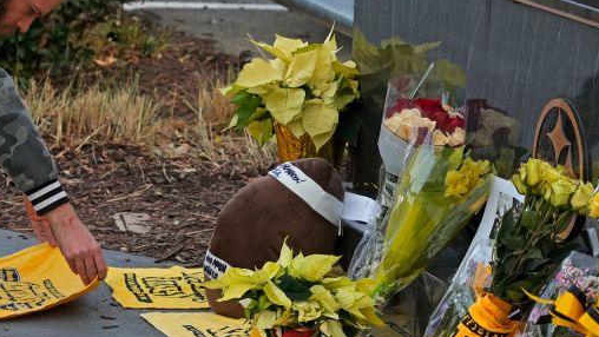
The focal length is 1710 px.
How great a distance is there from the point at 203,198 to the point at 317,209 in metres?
1.50

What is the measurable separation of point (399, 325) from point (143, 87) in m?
3.55

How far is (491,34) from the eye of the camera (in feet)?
16.5

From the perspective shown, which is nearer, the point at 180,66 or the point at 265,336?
the point at 265,336

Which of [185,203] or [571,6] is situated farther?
[185,203]

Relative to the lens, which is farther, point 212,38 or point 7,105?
point 212,38

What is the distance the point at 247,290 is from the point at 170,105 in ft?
11.3

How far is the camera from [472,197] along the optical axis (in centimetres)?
483

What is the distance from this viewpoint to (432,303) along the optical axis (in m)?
5.15

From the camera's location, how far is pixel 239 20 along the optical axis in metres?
10.3

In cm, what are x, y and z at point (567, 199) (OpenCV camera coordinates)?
(66, 8, 422)

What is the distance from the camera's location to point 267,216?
17.7 ft

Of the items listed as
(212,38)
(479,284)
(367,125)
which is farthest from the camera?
(212,38)

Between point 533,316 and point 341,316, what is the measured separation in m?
0.81

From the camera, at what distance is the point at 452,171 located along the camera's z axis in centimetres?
478

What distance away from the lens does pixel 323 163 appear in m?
5.54

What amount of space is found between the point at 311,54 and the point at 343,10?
79.7 inches

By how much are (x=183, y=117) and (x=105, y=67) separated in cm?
81

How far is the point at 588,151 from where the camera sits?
453 cm

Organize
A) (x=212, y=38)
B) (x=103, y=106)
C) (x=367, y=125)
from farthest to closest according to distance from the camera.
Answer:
(x=212, y=38)
(x=103, y=106)
(x=367, y=125)

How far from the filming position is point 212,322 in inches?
212

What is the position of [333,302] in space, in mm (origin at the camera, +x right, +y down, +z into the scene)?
(94, 373, 4767)

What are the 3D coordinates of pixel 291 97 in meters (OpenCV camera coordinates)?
(-0.03, -0.24, 5.67)
